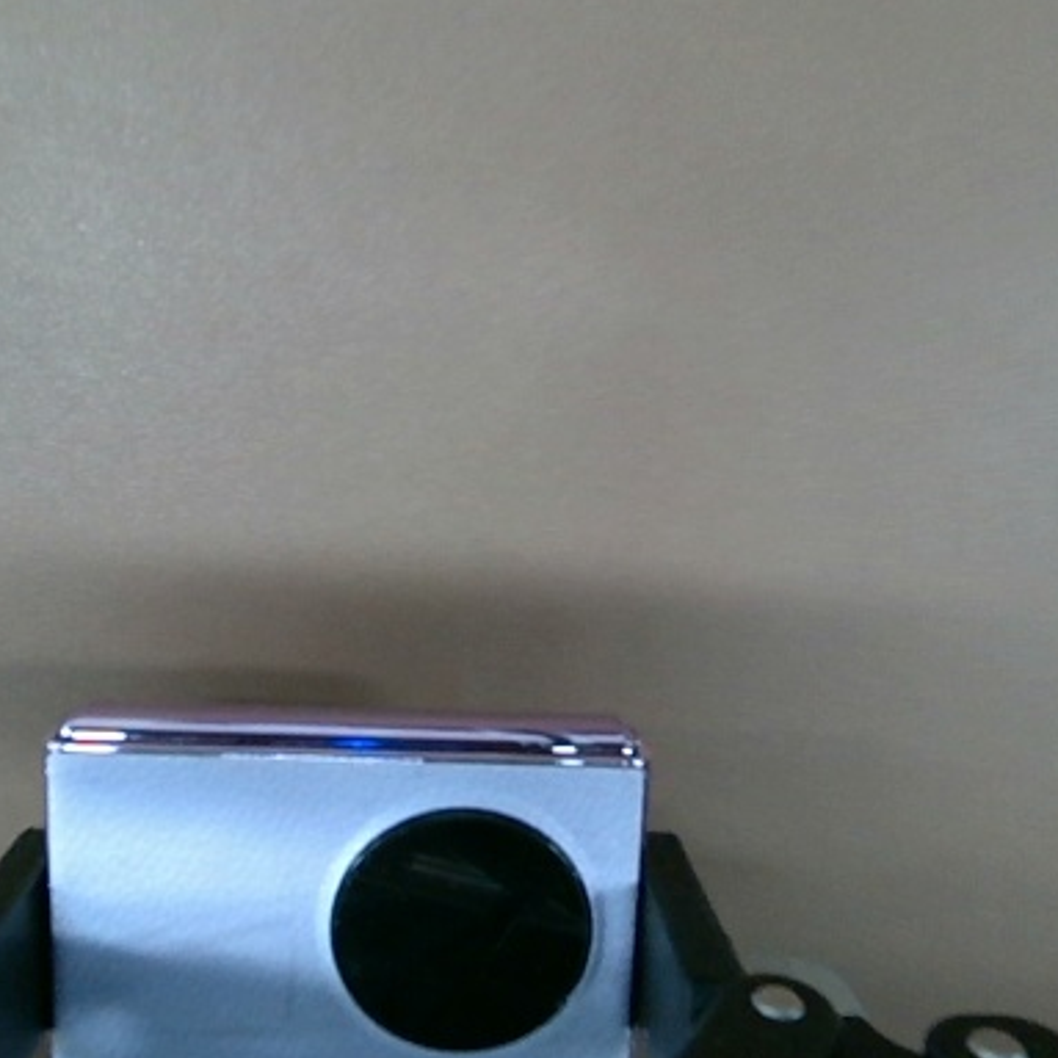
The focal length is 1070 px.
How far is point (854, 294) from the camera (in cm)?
18.1
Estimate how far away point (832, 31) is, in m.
0.179
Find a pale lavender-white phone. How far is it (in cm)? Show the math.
Location: (346, 912)
Edges: (53, 911), (633, 911)
Apparent size = 633 - 53 = 580 px
Real size ~ 7.0 cm
Distance = focal length * real size / apparent size = 1070 * 7.0 / 580 = 12.9 cm
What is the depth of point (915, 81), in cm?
18.1
